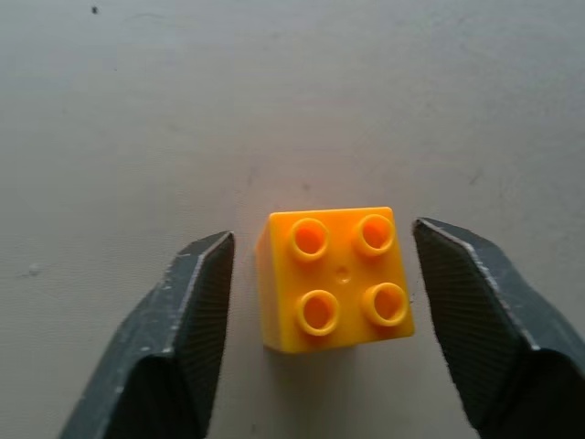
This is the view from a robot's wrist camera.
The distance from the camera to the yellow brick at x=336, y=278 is 0.09 m.
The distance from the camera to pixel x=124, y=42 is 0.13 m.
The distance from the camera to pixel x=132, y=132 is 0.12 m.
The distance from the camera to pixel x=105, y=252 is 0.11 m.
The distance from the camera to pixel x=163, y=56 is 0.13 m.
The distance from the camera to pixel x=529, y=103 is 0.17 m.
